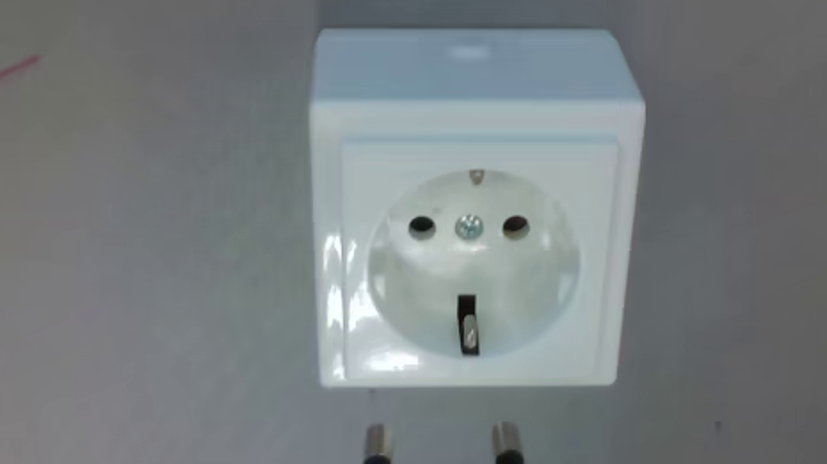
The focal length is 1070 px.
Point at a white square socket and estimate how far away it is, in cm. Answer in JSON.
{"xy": [475, 153], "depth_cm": 18.5}
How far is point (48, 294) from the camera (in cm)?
25.8
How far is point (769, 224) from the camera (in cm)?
25.3
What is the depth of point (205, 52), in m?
0.231
